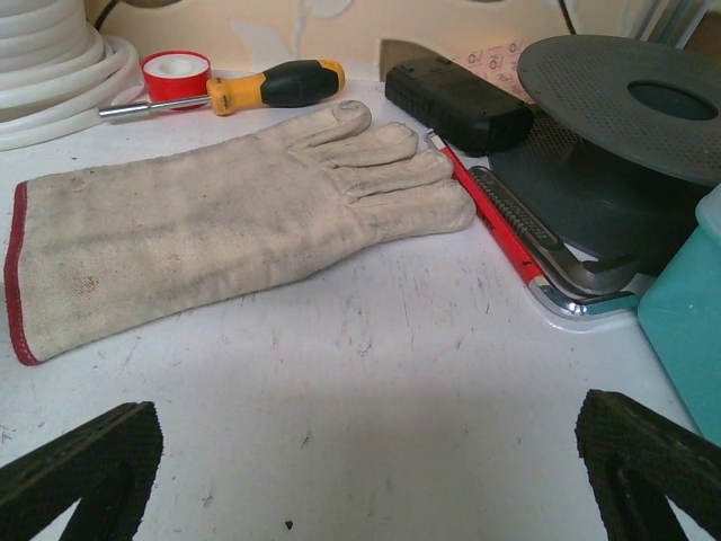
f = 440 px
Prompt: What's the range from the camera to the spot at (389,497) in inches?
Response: Approx. 6.4 in

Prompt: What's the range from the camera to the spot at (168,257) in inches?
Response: Approx. 8.2 in

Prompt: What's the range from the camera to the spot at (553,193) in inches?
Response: Approx. 11.8 in

